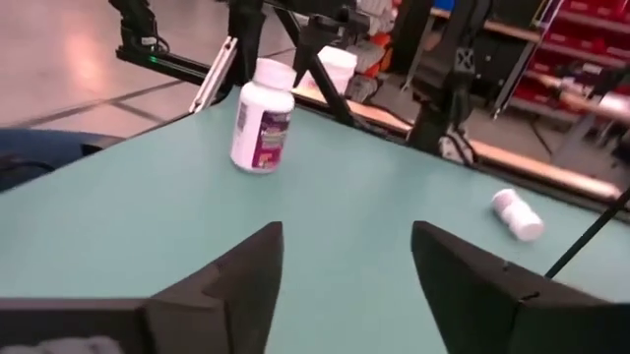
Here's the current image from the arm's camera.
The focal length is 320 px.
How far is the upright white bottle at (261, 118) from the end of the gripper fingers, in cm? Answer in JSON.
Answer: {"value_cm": 26.5}
